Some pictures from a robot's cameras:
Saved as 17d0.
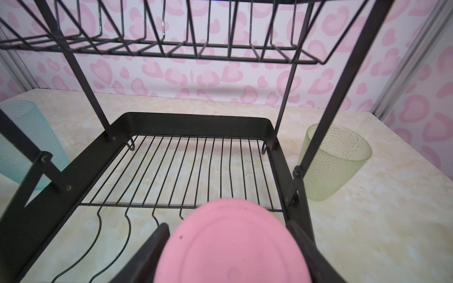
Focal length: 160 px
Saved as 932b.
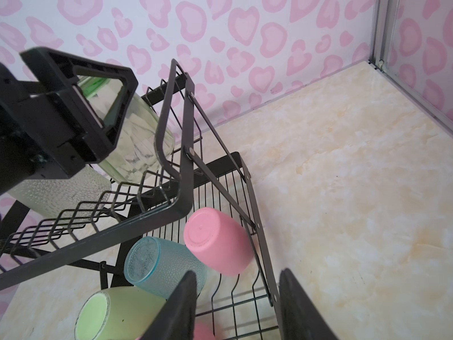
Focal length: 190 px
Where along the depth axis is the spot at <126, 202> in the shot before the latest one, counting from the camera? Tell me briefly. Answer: It's 23.9 centimetres away.
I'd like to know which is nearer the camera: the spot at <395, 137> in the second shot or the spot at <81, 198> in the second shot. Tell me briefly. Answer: The spot at <81, 198> in the second shot is closer.
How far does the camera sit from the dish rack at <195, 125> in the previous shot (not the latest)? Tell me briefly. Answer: Approximately 31.5 centimetres.
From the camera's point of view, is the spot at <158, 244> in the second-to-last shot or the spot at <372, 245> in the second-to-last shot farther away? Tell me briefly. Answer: That's the spot at <372, 245> in the second-to-last shot.
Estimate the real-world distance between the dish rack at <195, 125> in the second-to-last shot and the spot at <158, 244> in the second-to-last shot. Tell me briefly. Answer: That's roughly 25.8 centimetres.
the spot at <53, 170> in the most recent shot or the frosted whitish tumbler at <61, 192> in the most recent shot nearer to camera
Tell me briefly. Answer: The spot at <53, 170> in the most recent shot is closer.
